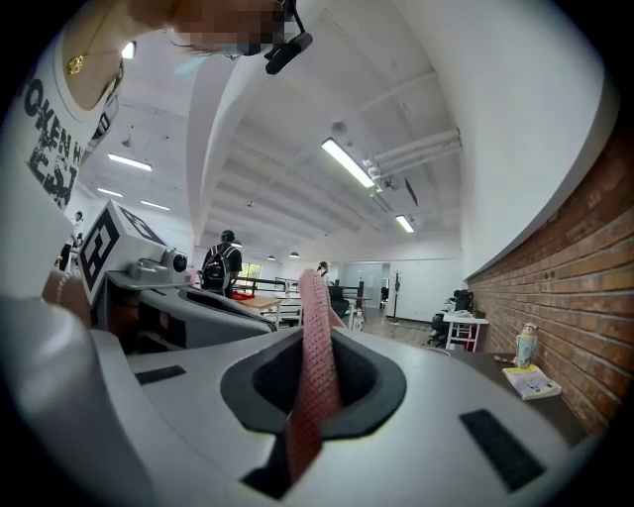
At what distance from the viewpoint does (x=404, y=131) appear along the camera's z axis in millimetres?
1651

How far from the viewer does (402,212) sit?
346.7 cm

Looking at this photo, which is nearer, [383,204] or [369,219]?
[383,204]

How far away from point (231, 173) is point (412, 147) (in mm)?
3870

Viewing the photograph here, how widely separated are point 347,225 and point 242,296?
187.29 inches

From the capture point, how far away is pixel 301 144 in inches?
90.25

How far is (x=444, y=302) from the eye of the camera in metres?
3.83

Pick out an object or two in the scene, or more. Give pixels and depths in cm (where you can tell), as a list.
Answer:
- pink cloth (314,297): 10.0 cm
- brick wall (576,287)
- booklet (535,380)

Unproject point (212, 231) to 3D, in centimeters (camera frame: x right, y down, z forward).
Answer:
(-470.7, -87.0, 570.5)

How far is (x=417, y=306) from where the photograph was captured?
4.50 metres

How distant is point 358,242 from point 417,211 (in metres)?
2.97

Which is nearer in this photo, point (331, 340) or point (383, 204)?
point (331, 340)

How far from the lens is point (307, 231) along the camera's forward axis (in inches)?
250.41

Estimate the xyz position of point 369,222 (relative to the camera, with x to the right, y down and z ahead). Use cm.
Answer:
(185.5, -105.6, 525.1)

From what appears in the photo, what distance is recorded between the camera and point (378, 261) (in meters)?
5.80

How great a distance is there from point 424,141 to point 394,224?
426.8 centimetres

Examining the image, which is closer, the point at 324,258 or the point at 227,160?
the point at 227,160

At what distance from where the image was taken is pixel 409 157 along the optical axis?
1648 millimetres
